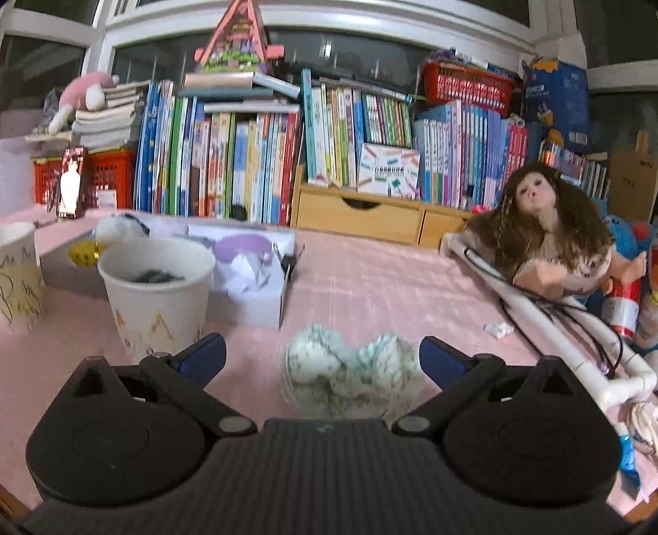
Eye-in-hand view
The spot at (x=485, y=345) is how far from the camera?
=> roughly 280 millimeters
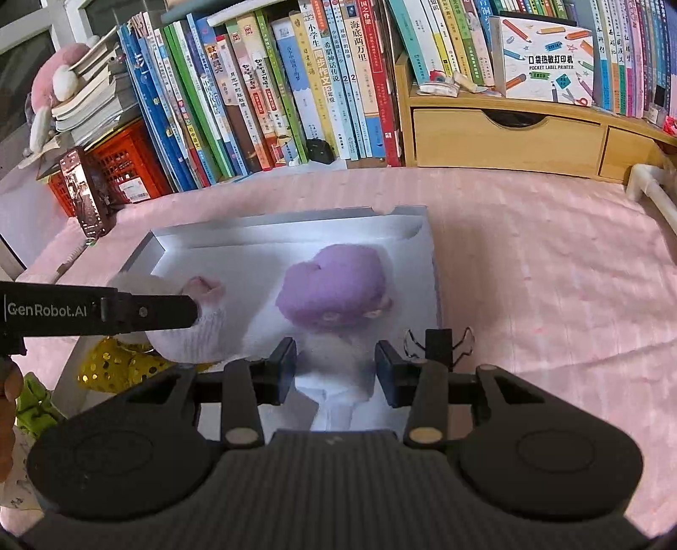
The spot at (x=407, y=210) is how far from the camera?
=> roughly 259 millimeters
